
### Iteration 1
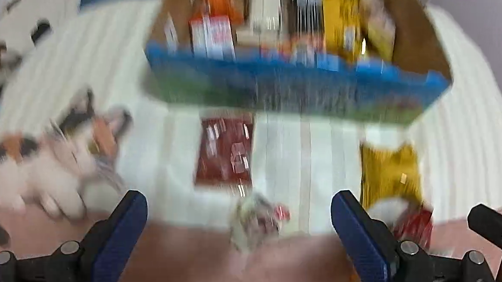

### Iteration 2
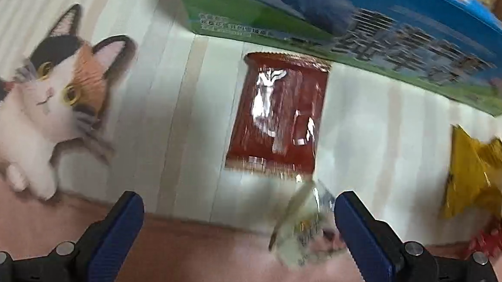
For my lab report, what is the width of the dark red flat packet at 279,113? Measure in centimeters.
I'd estimate 5.9 cm.

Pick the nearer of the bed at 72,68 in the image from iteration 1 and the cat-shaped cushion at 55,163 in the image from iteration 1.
Going with the cat-shaped cushion.

